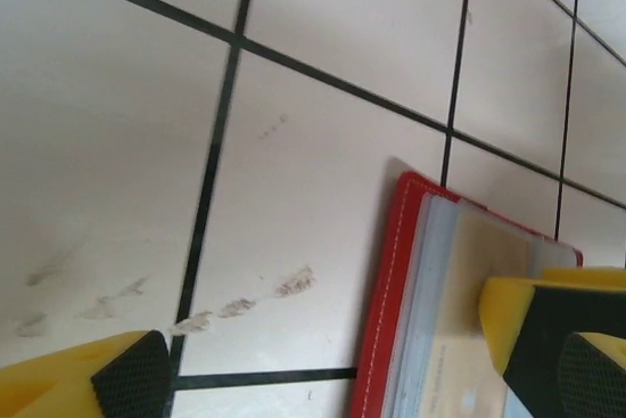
<question>Does the tan credit card at (463, 392) lie left or right of the jaws?</question>
<answer>Going by the photo, right.</answer>
<question>How big a vertical shift, in the end effector's frame, aims the gripper at the tan credit card at (463, 392)?</question>
<answer>Just 3.5 inches down.</answer>
<question>What is the depth gap between the gripper fingertips and the tan credit card at (463, 392), along the approach direction only?</question>
<answer>Approximately 2.4 inches.</answer>
